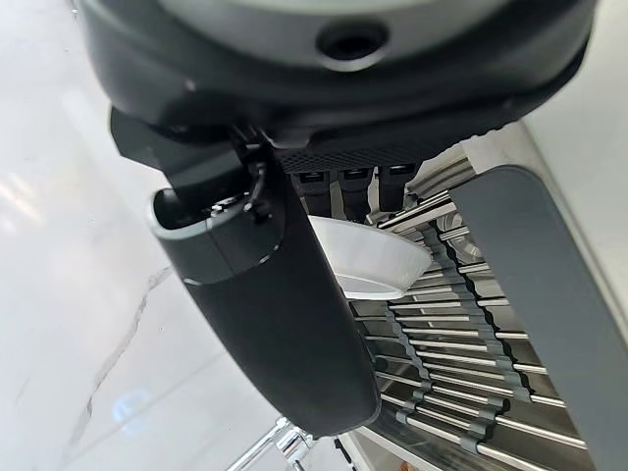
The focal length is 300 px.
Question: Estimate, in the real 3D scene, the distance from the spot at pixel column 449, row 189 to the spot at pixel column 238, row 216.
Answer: Looks like 10.9 centimetres.

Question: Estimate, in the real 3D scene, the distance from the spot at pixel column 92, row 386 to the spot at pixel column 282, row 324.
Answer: Looks like 45.4 centimetres.

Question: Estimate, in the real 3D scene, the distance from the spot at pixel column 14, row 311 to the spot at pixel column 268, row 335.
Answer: Looks like 47.4 centimetres.

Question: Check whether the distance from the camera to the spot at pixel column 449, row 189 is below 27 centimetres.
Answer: Yes.

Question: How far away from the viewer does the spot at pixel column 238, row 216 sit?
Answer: 5.0 centimetres or so.

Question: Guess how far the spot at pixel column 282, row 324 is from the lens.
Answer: I'd say 5.7 centimetres.

